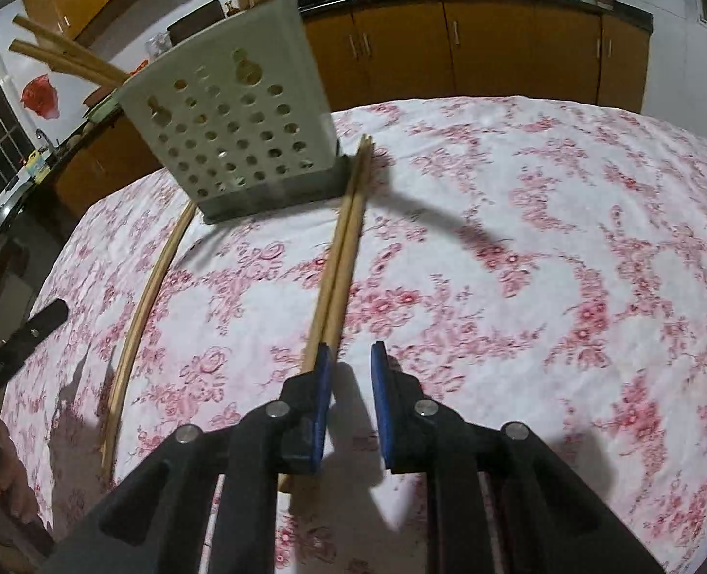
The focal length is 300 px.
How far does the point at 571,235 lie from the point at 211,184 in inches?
9.97

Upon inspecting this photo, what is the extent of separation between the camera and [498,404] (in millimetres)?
110

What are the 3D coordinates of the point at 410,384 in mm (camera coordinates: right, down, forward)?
(17, 29, 85)

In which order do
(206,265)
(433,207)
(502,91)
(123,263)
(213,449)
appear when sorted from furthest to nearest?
(502,91), (123,263), (206,265), (433,207), (213,449)

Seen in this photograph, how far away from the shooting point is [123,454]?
0.128 metres

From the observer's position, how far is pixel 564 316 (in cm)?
12.1

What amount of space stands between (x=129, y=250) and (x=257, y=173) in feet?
0.619

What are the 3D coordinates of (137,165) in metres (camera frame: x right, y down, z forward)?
(-1.391, -0.769, 1.434)

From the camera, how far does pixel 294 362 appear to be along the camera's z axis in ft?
0.472

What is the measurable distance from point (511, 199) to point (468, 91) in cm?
128.9

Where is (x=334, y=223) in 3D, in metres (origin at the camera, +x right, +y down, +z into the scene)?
(-0.013, -0.042, 0.195)

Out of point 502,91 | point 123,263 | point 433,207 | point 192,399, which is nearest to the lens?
point 192,399

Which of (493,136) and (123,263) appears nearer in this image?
(493,136)

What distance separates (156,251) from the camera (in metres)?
0.236

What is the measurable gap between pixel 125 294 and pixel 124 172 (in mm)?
1806

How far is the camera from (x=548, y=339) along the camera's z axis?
0.388ft

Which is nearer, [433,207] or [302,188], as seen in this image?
[433,207]

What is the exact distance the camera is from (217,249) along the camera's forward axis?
0.689 feet

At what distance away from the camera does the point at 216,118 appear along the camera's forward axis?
153 millimetres

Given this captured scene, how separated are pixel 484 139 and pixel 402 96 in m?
1.188

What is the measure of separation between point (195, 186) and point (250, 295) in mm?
108

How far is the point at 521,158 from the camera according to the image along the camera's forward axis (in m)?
0.194

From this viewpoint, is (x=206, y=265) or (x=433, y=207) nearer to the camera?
(x=433, y=207)
